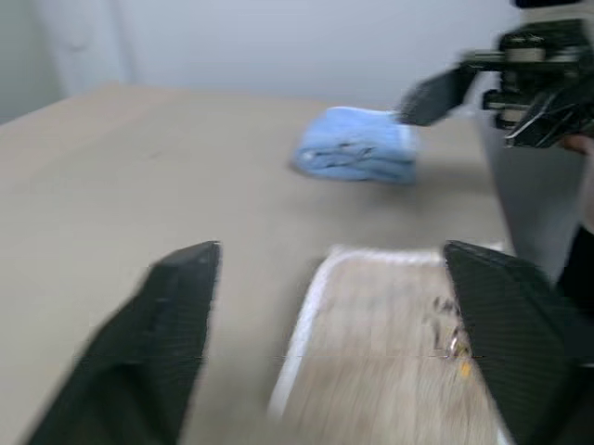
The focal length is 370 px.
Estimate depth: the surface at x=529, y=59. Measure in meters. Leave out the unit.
0.217

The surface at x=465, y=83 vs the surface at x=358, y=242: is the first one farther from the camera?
no

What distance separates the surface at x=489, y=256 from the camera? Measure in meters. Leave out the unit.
0.084

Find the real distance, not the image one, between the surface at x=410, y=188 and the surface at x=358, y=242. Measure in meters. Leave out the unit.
0.127

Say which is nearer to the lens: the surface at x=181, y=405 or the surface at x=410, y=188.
surface at x=181, y=405

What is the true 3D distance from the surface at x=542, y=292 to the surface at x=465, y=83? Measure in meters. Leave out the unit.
0.218

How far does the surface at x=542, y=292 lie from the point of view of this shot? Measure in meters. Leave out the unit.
0.067

